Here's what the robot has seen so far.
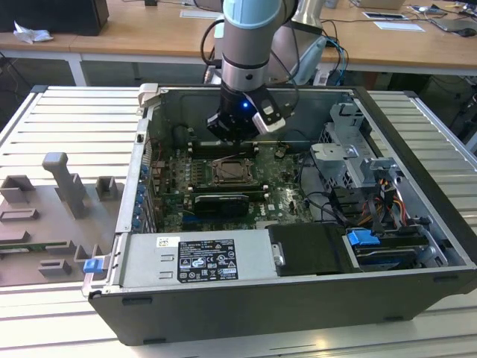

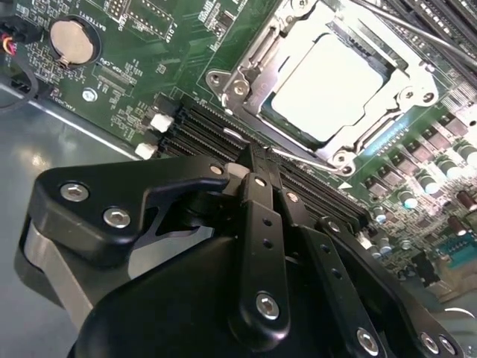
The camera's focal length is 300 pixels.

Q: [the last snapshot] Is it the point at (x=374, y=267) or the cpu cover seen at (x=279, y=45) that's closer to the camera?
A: The point at (x=374, y=267)
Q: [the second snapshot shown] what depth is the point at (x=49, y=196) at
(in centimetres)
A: 6.6 centimeters
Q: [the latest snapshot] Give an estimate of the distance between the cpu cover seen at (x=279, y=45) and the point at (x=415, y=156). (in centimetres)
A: 9.7 centimeters
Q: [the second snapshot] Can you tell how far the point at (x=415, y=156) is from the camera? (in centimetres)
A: 16.3 centimeters
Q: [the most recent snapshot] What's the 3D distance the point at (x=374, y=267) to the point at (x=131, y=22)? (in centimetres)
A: 14.6 centimeters
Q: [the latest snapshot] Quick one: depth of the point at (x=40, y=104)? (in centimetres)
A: 15.8 centimeters
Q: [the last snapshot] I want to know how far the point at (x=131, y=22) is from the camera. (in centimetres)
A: 13.8 centimeters
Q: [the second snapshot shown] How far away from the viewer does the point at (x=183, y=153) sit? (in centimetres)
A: 17.4 centimeters
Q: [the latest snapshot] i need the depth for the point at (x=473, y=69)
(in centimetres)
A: 14.0 centimeters
